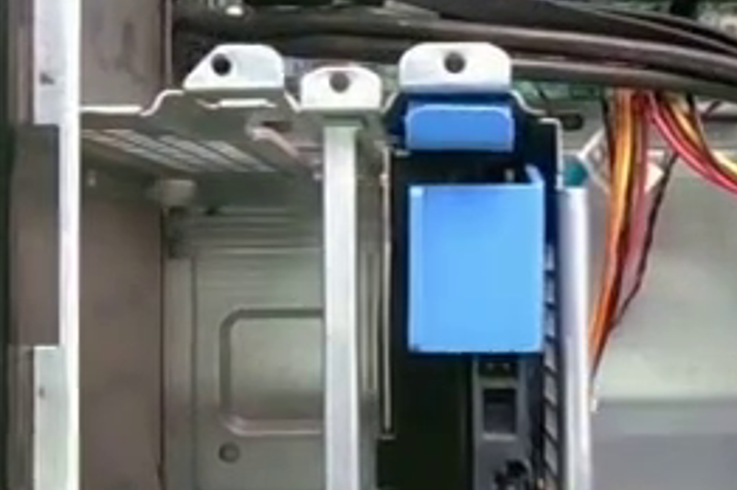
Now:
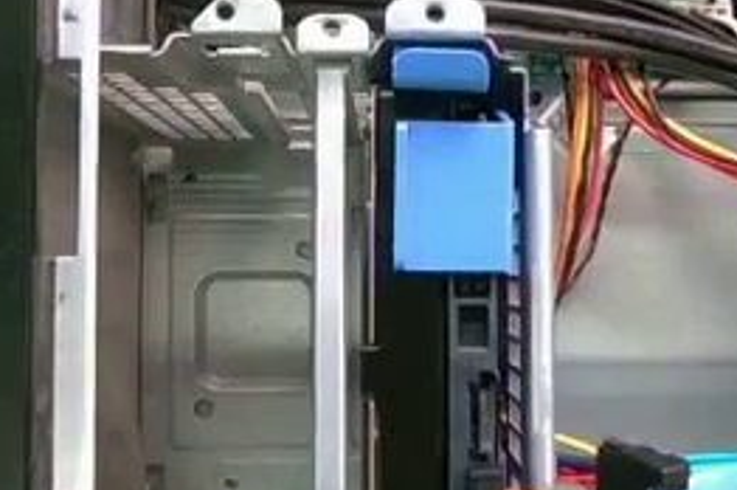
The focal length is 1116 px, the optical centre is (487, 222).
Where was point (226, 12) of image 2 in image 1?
[223, 67]
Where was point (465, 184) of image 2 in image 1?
[489, 252]
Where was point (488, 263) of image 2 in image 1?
[514, 343]
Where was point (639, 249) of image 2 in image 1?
[690, 279]
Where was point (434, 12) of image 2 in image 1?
[453, 62]
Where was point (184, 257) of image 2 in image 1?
[207, 294]
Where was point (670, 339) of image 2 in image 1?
[723, 377]
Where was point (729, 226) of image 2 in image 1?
out of view
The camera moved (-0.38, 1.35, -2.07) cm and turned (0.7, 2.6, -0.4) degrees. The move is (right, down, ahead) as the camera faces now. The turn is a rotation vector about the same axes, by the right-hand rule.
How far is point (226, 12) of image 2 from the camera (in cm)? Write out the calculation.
Match in image 1: (223, 67)
Lens distortion: small
With the camera's turn undone = (223, 67) rotated by (-0.7, -2.6, 0.4) degrees = (170, 77)
Shift in y = 77 - 12 = 65 px
Pixels from centre = 77 - 222 = -145 px
Depth = (focal length * move down - pixels from centre * move ahead) / shift = (1116 * 1.35 - (-145) * (-2.07)) / 65 = (1506.6 - 300.15) / 65 = 1206.45 / 65 = 18.6 cm
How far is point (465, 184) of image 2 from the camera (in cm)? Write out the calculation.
Match in image 1: (489, 252)
Lens distortion: small
With the camera's turn undone = (489, 252) rotated by (-0.7, -2.6, 0.4) degrees = (438, 266)
Shift in y = 266 - 184 = 82 px
Pixels from centre = 266 - 222 = 44 px
Depth = (focal length * move down - pixels from centre * move ahead) / shift = (1116 * 1.35 - 44 * (-2.07)) / 82 = (1506.6 - (-91.08)) / 82 = 1597.68 / 82 = 19.5 cm
